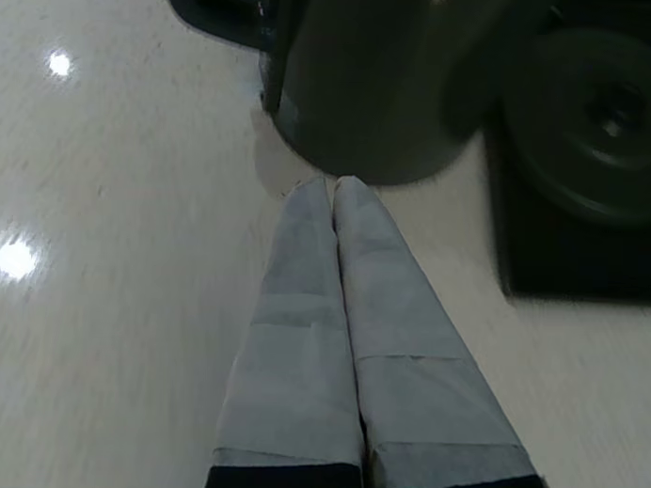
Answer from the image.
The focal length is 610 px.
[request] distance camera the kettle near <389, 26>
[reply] Depth: 25.5 cm.
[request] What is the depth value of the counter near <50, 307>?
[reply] I'd say 31.7 cm.
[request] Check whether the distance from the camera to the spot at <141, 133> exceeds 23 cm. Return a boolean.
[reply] True
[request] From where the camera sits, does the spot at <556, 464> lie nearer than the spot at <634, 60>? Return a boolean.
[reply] True
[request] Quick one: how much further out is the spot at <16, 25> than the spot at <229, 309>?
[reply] 5.4 cm more distance.
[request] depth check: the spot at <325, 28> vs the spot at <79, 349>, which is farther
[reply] Farther: the spot at <79, 349>
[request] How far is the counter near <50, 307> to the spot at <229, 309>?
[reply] Just about 9.6 cm.
